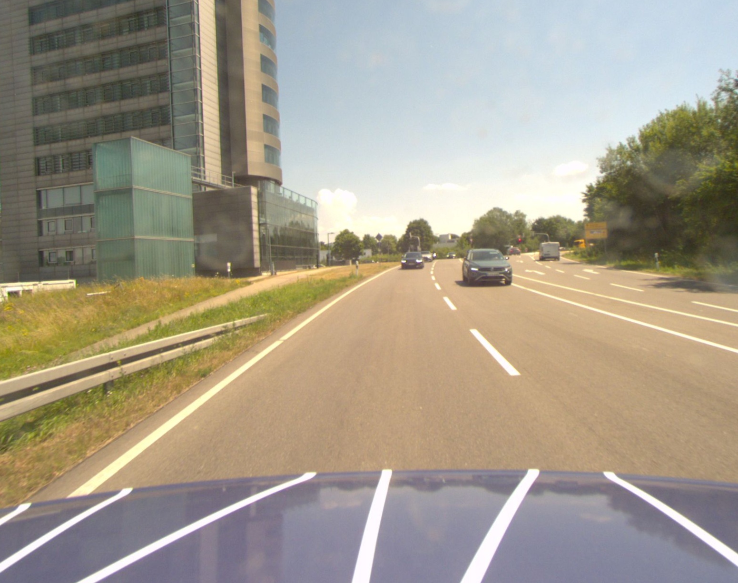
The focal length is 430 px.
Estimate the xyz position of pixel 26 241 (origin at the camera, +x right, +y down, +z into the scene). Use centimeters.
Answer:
(-3957, -598, 5179)

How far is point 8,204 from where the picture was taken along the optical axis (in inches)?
2059

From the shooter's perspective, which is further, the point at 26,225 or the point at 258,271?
the point at 26,225

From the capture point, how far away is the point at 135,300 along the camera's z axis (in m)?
25.5

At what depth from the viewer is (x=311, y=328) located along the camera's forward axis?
9919 mm

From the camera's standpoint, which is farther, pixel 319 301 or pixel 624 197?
pixel 624 197

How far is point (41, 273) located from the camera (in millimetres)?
51461

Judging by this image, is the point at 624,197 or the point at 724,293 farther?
the point at 624,197

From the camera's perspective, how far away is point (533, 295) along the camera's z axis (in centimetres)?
1507

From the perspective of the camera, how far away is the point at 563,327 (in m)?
9.03

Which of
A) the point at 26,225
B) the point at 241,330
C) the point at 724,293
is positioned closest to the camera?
the point at 241,330

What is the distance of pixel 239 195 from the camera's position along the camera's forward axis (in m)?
41.7

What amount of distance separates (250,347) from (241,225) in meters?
36.2

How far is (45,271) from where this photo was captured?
5124 centimetres

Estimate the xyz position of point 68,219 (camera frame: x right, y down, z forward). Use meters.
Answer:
(-33.85, -8.25, 50.10)

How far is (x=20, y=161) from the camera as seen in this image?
51.3m

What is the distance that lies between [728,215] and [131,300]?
1393 inches

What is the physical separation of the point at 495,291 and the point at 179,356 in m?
13.1

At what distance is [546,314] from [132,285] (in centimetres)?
2478

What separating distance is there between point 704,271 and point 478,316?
1884 cm

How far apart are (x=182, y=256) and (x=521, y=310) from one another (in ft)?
95.3

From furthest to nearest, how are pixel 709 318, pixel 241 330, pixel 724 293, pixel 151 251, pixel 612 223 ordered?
pixel 612 223
pixel 151 251
pixel 724 293
pixel 709 318
pixel 241 330

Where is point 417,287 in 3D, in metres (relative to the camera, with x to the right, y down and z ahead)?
(2.29, -0.25, 20.24)
